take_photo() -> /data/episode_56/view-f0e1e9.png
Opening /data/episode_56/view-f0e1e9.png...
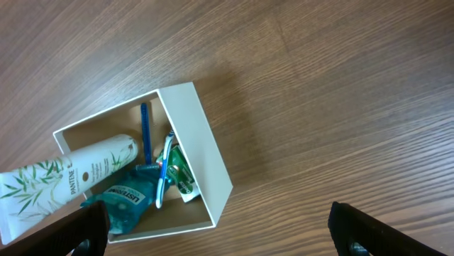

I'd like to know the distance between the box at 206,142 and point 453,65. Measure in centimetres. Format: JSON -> {"answer_cm": 31.9}
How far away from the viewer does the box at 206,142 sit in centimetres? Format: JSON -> {"answer_cm": 33.7}
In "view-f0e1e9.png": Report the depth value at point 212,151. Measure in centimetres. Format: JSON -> {"answer_cm": 35.0}
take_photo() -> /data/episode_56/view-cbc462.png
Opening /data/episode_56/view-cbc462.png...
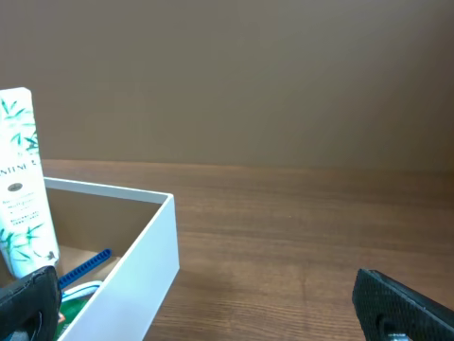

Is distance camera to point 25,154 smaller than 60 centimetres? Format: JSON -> {"answer": true}
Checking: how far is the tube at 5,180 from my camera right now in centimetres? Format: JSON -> {"answer_cm": 26.8}
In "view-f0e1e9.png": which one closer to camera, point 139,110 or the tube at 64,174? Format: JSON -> {"answer": "tube at 64,174"}
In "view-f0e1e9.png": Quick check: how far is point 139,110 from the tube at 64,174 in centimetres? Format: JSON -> {"answer_cm": 15.7}
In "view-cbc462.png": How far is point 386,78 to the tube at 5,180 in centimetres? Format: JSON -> {"answer_cm": 57.8}
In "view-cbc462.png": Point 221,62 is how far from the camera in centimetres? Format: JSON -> {"answer_cm": 54.3}
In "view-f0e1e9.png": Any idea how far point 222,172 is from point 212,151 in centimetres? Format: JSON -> {"answer_cm": 4.0}
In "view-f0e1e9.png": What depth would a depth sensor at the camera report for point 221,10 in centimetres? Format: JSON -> {"answer_cm": 31.9}
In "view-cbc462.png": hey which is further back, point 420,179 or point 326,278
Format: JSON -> {"answer": "point 420,179"}
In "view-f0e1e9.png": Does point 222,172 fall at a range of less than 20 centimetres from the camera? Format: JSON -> {"answer": false}
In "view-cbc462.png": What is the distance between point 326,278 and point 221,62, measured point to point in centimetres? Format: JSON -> {"answer_cm": 38.6}
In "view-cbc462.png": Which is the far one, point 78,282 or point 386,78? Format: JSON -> {"answer": "point 386,78"}
